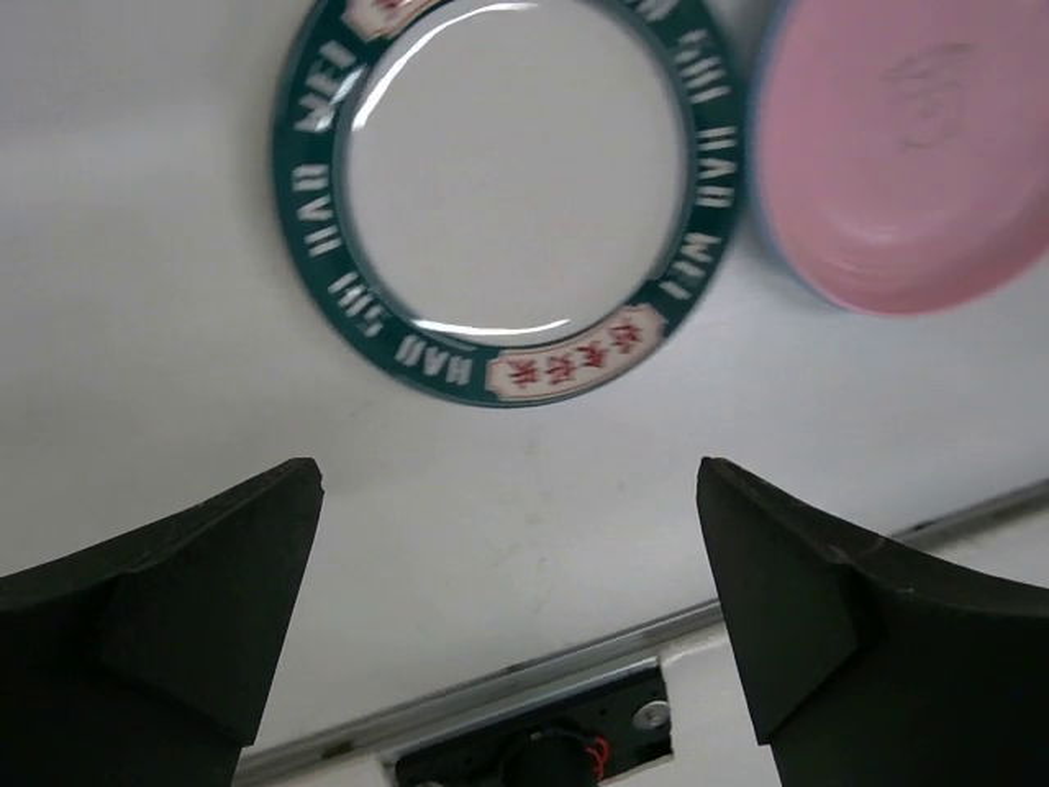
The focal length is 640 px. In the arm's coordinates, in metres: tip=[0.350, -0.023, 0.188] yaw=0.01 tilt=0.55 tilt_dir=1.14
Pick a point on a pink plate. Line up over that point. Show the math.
Pink plate: pixel (902, 110)
Going straight down, the gripper lands at: (427, 302)
Gap right in the image ≈ 0.230 m
Gap up in the image ≈ 0.081 m
Image right, in the arm's axes = (cos(yaw), sin(yaw)) = (cos(0.01), sin(0.01)) = (1.000, 0.010)
Image up, in the arm's axes = (-sin(yaw), cos(yaw)) = (-0.010, 1.000)
Move = gap right * image right + gap up * image up = 0.230 * (1.000, 0.010) + 0.081 * (-0.010, 1.000) = (0.229, 0.083) m
Goal = tip + move = (0.350, -0.023) + (0.229, 0.083) = (0.579, 0.060) m
Length of the move = sqrt(0.229^2 + 0.083^2) = 0.244 m
Lined up before the move (within 0.02 m)? 0.244 >= 0.02, so no
